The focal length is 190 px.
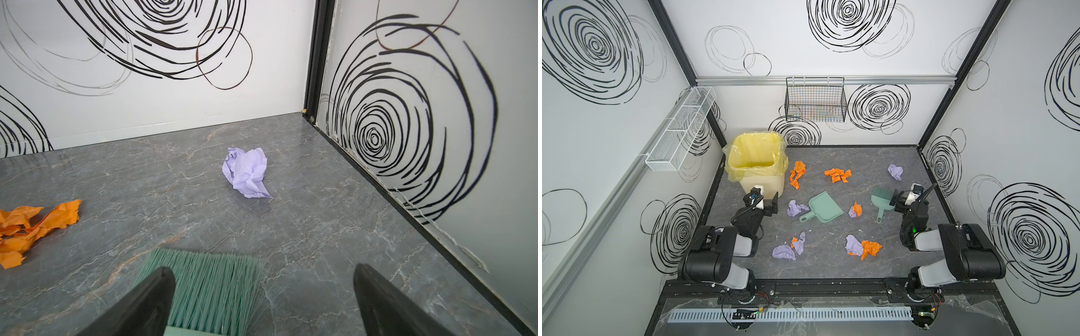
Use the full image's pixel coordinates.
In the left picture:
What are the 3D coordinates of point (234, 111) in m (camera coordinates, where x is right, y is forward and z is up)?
(-0.071, 0.480, 0.132)

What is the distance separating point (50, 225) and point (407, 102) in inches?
19.86

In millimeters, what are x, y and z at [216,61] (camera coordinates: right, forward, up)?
(-102, 412, 218)

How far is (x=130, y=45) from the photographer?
0.364 m

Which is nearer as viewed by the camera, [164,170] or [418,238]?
[418,238]

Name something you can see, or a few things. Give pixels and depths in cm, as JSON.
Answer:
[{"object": "bristles", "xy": [210, 279], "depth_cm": 19.0}]

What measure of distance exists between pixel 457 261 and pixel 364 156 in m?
0.195

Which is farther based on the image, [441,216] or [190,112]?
[190,112]

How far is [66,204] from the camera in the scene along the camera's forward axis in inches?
10.20

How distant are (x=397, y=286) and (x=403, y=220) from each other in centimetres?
8.2

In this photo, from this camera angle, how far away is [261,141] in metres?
0.383

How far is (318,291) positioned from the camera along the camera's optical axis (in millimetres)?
179

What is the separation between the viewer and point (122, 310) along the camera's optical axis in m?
0.065

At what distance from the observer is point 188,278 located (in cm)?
19.2

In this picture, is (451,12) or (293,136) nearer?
(451,12)

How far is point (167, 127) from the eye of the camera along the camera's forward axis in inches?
17.91

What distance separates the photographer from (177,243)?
222mm

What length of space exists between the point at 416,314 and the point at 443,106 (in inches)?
10.61
